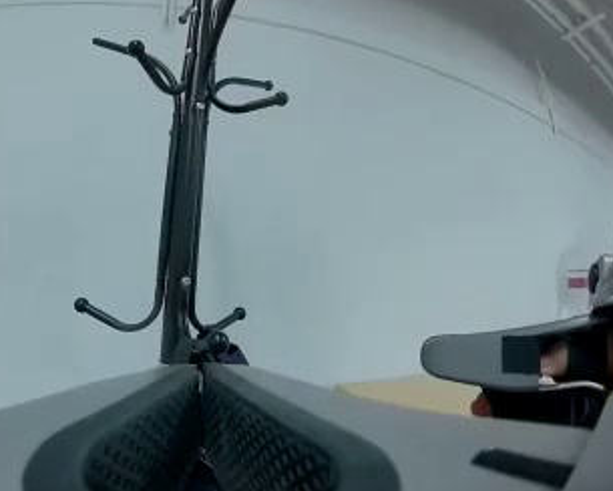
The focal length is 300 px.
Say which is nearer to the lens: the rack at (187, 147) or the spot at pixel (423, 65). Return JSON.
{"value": "rack at (187, 147)"}
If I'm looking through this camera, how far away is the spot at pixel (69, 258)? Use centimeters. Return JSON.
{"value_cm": 77.1}
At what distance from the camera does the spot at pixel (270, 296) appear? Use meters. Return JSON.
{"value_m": 1.071}
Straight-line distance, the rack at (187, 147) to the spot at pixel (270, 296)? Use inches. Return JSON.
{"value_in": 29.5}
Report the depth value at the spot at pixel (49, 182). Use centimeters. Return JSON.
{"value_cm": 75.1}
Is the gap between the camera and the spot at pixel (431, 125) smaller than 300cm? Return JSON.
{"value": true}
